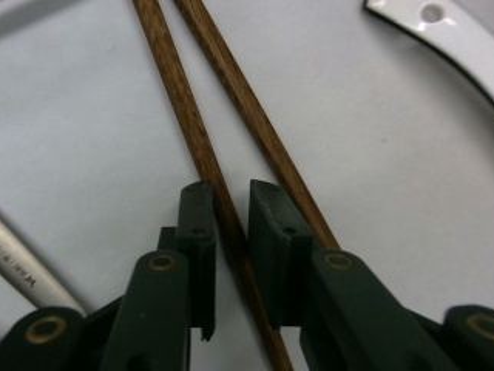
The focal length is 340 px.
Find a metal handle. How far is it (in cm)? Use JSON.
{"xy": [3, 252], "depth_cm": 10.5}
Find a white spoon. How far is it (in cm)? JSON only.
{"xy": [470, 53], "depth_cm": 10.3}
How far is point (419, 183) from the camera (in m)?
0.116
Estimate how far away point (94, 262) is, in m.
0.109
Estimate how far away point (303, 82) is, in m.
0.114
